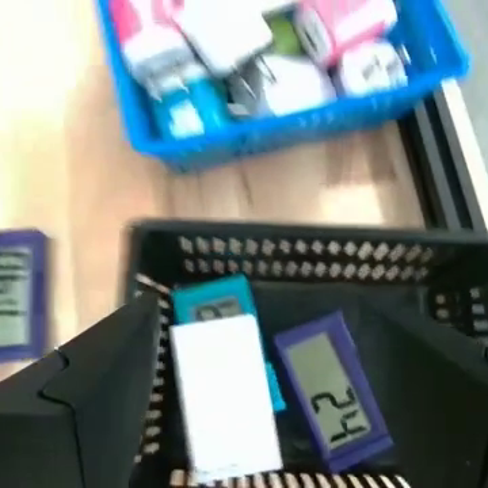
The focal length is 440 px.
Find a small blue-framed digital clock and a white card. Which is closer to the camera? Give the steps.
Small blue-framed digital clock: at (6, 286), depth ≈ 20.8 cm
White card: at (232, 435), depth ≈ 17.0 cm
Compare the depths: 17.0 < 20.8
Closer to the camera: white card
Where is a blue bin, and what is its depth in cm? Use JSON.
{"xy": [424, 33], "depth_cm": 20.3}
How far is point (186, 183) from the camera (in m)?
0.235
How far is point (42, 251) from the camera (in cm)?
21.5
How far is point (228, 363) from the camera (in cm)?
17.9
